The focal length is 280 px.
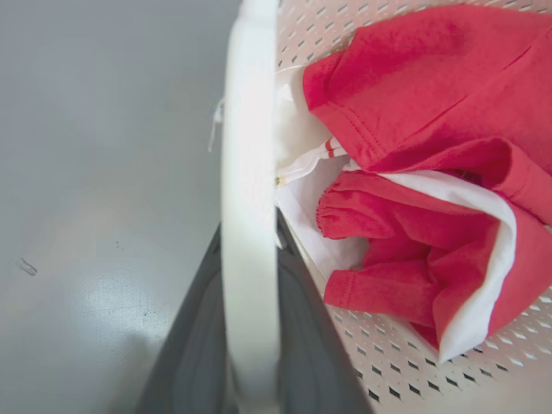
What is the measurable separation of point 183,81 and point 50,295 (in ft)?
0.697

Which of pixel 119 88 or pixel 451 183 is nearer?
pixel 451 183

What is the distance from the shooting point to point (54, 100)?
0.218 m

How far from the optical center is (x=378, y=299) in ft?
0.658

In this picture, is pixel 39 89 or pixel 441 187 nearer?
pixel 441 187

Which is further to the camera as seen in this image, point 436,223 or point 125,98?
point 125,98

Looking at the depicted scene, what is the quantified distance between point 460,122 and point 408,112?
2.9cm

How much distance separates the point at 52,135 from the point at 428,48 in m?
0.284

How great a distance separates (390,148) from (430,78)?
4.1 cm

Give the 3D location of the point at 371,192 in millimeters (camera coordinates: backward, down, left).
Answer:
(-181, -9, -59)

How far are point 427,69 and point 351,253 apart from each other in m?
0.132

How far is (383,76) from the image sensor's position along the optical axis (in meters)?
0.164

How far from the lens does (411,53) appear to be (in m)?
0.161

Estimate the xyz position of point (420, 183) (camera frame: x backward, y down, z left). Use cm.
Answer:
(-16.4, -1.4, -8.0)

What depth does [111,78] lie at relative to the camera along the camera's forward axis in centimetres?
22.5

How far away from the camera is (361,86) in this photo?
16.9 cm

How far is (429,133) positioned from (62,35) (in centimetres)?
30.3

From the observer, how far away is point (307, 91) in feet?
0.597

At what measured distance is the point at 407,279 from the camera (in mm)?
192

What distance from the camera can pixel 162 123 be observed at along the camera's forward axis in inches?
9.01

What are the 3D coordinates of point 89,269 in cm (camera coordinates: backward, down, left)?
(-21.2, 5.2, 15.1)
